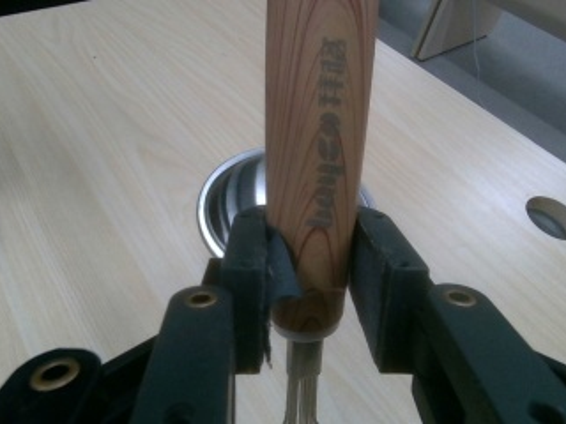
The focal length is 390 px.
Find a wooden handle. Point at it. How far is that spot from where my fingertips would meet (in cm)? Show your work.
Where the fingertips would meet: pixel (303, 234), depth ≈ 11.2 cm
Wooden handle: pixel (319, 30), depth ≈ 7.6 cm
Forward = object depth - fingertip depth = 7.6 - 11.2 = -3.6 cm
Right of the fingertips ≈ 0.0 cm
Down from the fingertips ≈ -4.2 cm
Total distance = sqrt(forward^2 + right^2 + down^2) = sqrt((-3.6)^2 + 0.0^2 + (-4.2)^2) = 5.5 cm
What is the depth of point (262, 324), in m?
0.076
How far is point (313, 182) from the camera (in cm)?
8.5
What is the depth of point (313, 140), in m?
0.083
